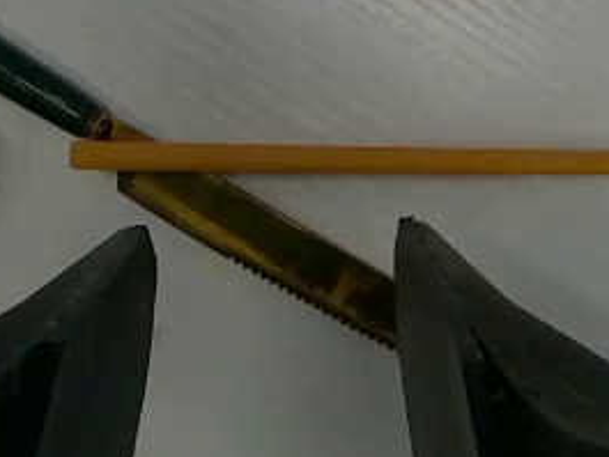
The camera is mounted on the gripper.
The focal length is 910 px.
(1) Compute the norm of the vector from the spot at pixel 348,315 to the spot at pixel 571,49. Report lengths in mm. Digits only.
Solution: 76
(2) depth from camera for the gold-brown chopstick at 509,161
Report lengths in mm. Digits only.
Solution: 195
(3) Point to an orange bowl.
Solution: no orange bowl visible
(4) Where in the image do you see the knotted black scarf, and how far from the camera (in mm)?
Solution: knotted black scarf not found
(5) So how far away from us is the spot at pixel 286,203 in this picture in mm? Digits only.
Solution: 211
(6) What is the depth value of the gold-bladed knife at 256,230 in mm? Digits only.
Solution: 208
